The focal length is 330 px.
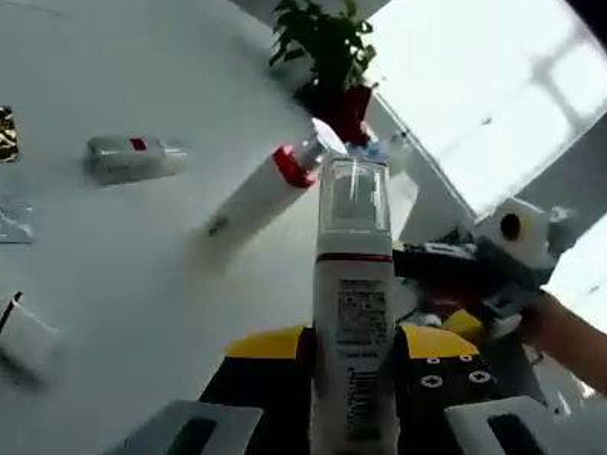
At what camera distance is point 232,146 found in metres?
0.49

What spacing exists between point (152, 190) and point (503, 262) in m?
0.35

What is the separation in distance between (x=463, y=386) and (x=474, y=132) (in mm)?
2437

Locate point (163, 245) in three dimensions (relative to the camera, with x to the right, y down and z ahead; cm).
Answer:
(-13.1, 2.0, 28.3)

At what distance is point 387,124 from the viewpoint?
89.16 inches

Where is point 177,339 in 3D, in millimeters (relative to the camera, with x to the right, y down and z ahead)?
(-103, 92, 238)

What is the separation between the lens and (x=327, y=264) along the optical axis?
0.371 feet

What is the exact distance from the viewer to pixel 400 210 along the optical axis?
1102 millimetres

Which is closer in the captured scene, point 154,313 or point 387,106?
point 154,313

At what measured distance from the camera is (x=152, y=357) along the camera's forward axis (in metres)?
0.21

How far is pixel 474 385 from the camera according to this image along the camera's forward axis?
6.8 cm

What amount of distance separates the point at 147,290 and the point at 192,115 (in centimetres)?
30.0

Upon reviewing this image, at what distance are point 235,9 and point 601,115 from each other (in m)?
2.66

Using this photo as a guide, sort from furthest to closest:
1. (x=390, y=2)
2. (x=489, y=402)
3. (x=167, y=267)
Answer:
(x=390, y=2)
(x=167, y=267)
(x=489, y=402)

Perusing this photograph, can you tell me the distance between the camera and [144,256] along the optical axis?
0.26 metres

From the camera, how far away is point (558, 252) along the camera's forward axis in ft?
0.73

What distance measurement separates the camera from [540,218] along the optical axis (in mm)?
223

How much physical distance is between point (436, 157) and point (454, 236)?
61.1 cm

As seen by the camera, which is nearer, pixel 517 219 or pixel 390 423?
pixel 390 423

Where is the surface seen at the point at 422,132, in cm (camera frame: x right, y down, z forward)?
(87.6, -69.6, 221.1)

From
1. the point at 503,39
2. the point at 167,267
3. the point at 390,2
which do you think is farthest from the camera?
the point at 390,2

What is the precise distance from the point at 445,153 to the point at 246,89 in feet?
6.33

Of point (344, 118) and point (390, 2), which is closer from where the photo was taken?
point (344, 118)
